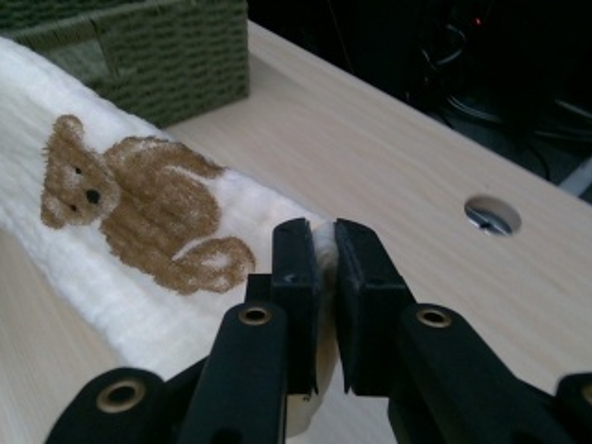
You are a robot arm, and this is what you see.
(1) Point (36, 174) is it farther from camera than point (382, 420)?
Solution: No
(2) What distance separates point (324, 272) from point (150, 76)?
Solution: 35.2 centimetres
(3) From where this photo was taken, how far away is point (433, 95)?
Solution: 163.8 centimetres
